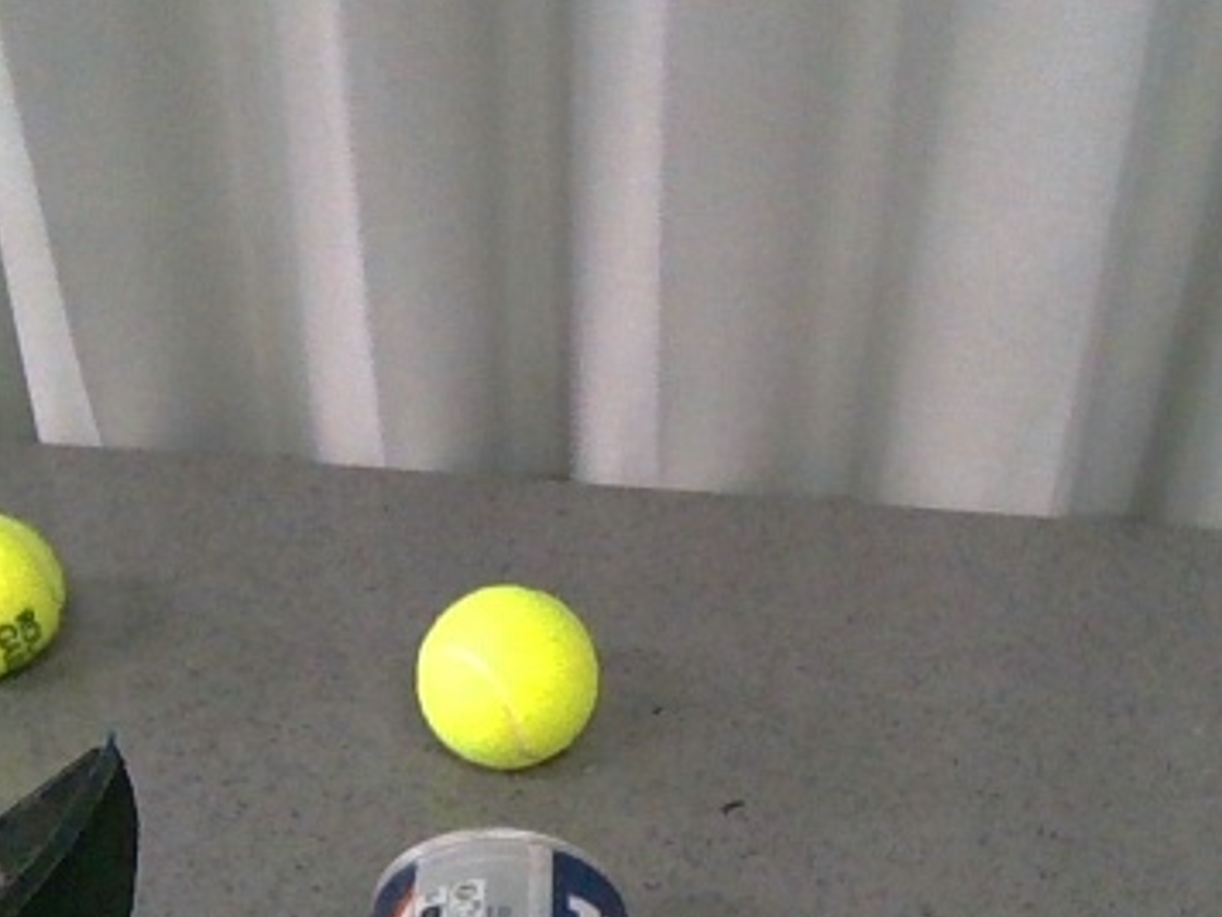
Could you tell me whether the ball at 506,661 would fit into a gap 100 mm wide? Yes
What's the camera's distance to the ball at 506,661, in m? 0.50 m
